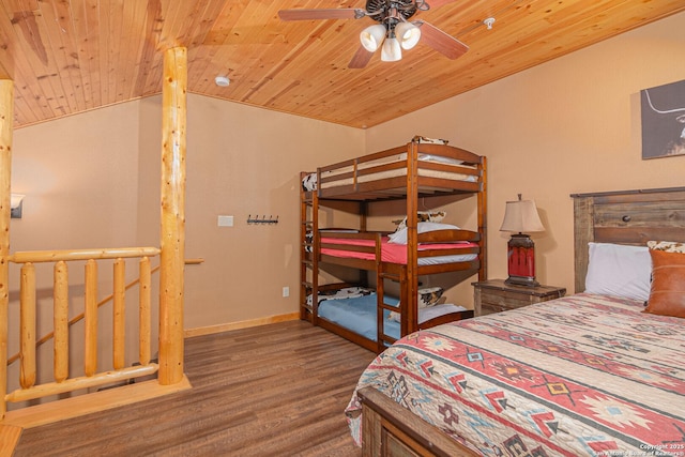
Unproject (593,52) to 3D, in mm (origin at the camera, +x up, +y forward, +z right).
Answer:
(1366, 2574, 1953)

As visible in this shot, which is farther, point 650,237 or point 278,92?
point 278,92

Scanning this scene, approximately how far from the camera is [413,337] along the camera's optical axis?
1.41m

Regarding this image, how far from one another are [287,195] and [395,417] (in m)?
3.26

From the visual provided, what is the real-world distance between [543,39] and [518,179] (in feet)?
3.70

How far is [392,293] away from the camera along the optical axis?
4.32m

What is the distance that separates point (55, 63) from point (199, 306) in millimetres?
2410

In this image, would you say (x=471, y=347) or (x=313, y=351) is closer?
(x=471, y=347)

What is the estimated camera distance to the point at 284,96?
12.0ft

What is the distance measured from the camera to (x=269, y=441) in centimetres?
181

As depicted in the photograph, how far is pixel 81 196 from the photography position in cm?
322

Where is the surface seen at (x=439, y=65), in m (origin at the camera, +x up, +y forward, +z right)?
(1.42, 2.89, 0.85)

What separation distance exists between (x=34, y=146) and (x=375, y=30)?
3.33 m

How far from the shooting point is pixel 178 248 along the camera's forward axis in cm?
238

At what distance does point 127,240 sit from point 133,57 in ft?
5.90

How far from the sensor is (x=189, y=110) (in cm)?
354

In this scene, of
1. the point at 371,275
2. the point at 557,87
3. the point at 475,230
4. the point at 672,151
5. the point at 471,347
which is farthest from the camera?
the point at 371,275

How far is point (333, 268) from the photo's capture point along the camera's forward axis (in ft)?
14.7

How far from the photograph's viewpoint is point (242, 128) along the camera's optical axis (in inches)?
152

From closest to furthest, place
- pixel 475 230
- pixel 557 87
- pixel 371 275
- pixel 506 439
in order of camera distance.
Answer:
pixel 506 439, pixel 557 87, pixel 475 230, pixel 371 275

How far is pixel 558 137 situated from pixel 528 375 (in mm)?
2465

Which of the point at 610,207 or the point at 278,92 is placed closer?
the point at 610,207

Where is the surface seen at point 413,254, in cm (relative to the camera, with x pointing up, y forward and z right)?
(-21, 265, 57)
